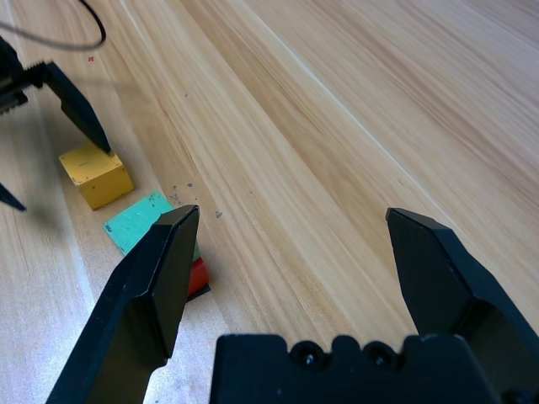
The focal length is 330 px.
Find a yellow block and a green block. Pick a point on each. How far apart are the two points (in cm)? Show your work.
Yellow block: pixel (98, 172), depth: about 27.3 cm
Green block: pixel (128, 226), depth: about 21.2 cm
Offset across the image: about 6.4 cm
Depth offset = 27.3 - 21.2 = 6.1 cm
Straight-line distance = sqrt(offset across the image^2 + depth offset^2) = sqrt(6.4^2 + 6.1^2) = 8.8 cm
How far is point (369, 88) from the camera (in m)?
0.399
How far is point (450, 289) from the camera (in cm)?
8.7
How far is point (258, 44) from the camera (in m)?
0.440
